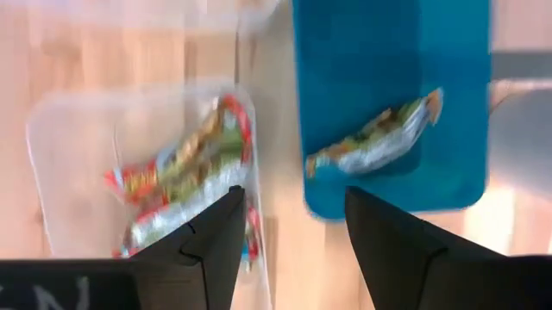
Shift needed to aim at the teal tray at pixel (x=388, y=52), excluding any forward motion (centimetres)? right by 8.7 centimeters / up by 5.4 centimeters
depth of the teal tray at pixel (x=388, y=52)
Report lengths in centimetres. about 24.1 centimeters
